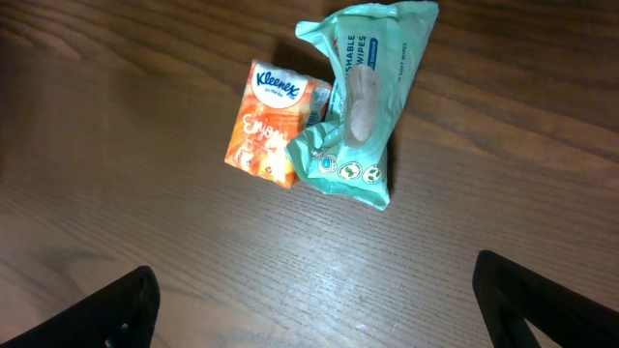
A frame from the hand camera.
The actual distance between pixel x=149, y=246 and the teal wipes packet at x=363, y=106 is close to 9 inches.
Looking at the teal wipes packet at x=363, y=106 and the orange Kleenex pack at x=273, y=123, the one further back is the orange Kleenex pack.
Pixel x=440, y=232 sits 8 inches from the camera.
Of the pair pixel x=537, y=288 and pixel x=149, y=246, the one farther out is pixel x=149, y=246.
